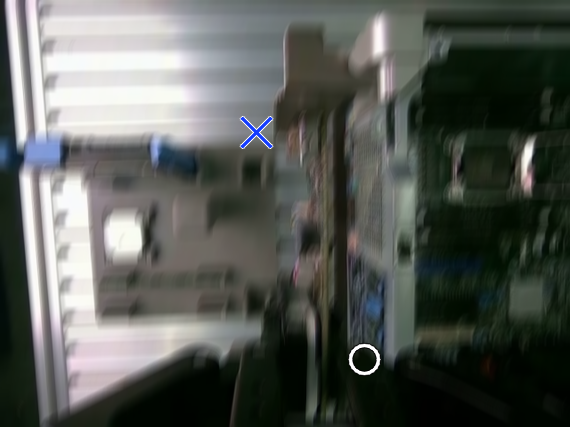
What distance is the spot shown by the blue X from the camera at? 16.4 inches
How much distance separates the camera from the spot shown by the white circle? 4.0 inches
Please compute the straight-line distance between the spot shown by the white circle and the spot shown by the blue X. 13.8 inches
